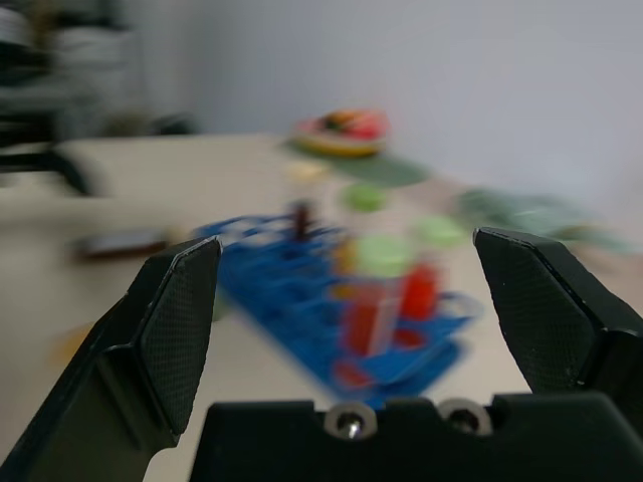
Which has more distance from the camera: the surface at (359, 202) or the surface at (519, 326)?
the surface at (359, 202)
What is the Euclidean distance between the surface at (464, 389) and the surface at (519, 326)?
0.245 m
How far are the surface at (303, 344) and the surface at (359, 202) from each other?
0.116 m
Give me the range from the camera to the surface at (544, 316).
0.074 m
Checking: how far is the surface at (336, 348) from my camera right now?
0.276 m
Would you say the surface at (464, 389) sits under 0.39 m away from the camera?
yes
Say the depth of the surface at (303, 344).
0.302 m
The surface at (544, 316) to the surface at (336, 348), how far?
0.212 m
